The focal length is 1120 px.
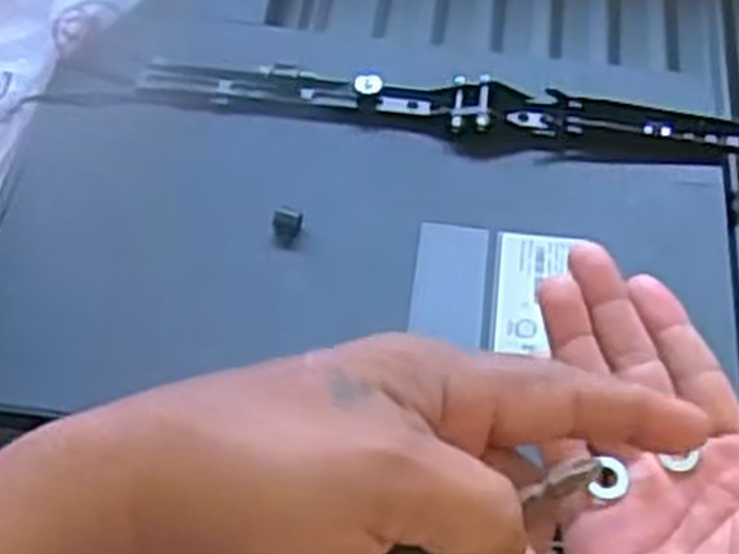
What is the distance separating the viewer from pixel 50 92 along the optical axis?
742 mm

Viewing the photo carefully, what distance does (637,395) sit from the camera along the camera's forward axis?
0.316 m

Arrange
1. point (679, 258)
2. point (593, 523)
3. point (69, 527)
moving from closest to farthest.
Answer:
point (69, 527)
point (593, 523)
point (679, 258)

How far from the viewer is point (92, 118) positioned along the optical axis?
2.411 ft

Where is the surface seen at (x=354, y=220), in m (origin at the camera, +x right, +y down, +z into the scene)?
(-0.009, -0.035, 0.704)

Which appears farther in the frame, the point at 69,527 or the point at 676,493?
the point at 676,493

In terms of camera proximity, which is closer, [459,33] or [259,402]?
[259,402]

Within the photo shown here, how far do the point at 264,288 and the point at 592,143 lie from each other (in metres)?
0.241

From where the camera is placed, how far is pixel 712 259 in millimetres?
696

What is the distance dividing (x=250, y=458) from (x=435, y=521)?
4.6 centimetres

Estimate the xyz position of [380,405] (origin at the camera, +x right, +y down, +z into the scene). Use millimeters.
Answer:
(3, 31, 270)

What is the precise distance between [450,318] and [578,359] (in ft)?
0.870

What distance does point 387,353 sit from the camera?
29.5 centimetres

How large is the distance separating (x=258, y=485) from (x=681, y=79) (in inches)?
25.94

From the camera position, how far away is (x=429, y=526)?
0.873 ft

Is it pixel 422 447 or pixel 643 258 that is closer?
pixel 422 447

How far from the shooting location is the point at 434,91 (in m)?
0.754

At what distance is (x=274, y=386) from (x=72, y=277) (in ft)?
1.419

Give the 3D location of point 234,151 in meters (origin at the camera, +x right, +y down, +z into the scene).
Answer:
(-0.087, -0.081, 0.730)

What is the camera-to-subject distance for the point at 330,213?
70.6 centimetres

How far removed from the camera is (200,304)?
67.6cm

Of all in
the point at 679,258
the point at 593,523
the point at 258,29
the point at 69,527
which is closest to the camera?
the point at 69,527

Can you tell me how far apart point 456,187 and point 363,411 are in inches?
18.31
